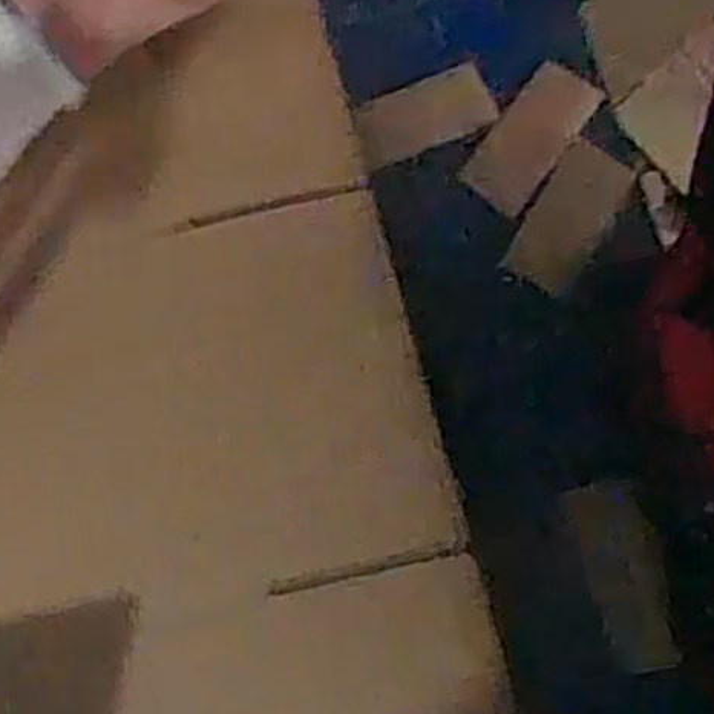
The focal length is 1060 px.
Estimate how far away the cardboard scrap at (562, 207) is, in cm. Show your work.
Endpoints: (611, 156), (528, 283)
Physical size ≈ 7.2 cm
Apparent size = √((611 - 528)² + (283 - 156)²) = 152 px
Depth = focal length · physical size / apparent size = 1060 · 7.2 / 152 = 50.2 cm
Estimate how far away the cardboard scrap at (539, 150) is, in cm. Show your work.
Endpoints: (577, 74), (482, 199)
Physical size ≈ 7.6 cm
Apparent size = √((577 - 482)² + (199 - 74)²) = 157 px
Depth = focal length · physical size / apparent size = 1060 · 7.6 / 157 = 51.3 cm
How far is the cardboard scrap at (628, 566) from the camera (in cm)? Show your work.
Endpoints: (594, 483), (659, 672)
Physical size ≈ 8.7 cm
Apparent size = √((659 - 594)² + (672 - 483)²) = 200 px
Depth = focal length · physical size / apparent size = 1060 · 8.7 / 200 = 46.1 cm
